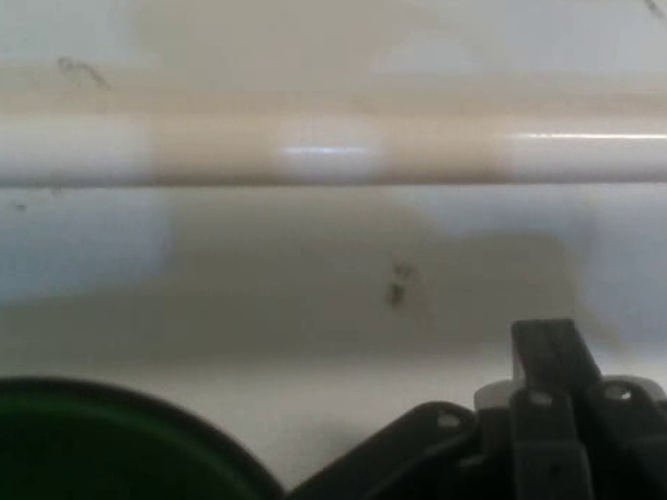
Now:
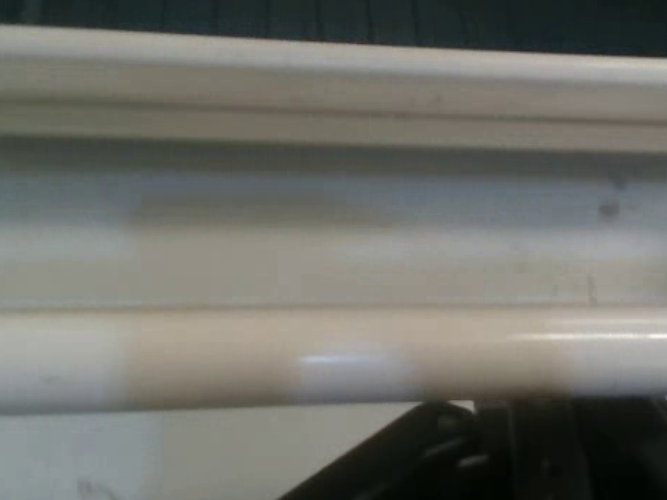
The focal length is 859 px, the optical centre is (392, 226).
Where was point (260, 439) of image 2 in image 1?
[243, 38]
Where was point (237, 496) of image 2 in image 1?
[221, 88]
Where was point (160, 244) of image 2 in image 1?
out of view
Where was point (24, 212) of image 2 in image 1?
out of view
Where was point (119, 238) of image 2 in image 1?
out of view
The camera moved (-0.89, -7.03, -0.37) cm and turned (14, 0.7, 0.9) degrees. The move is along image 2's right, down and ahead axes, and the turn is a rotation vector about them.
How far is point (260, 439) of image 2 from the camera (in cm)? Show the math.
Same point in image 1: (243, 38)
Lens distortion: small
With the camera's turn undone = (243, 38) rotated by (-14, -0.7, -0.9) degrees = (234, 253)
Disparity in y = 253 - 439 = -186 px
Pixels from centre = 253 - 226 = 27 px
Depth = (focal length × move down - pixels from centre × move ahead) / disparity = (859 × (-7.03) - 27 × (-0.37)) / (-186) = (-6038.77 - (-9.99)) / (-186) = -6028.78 / (-186) = 32.4 cm
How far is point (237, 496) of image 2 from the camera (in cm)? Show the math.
Same point in image 1: (221, 88)
Lens distortion: small
With the camera's turn undone = (221, 88) rotated by (-14, -0.7, -0.9) degrees = (211, 302)
Disparity in y = 302 - 496 = -194 px
Pixels from centre = 302 - 226 = 76 px
Depth = (focal length × move down - pixels from centre × move ahead) / disparity = (859 × (-7.03) - 76 × (-0.37)) / (-194) = (-6038.77 - (-28.12)) / (-194) = -6010.65 / (-194) = 31.0 cm
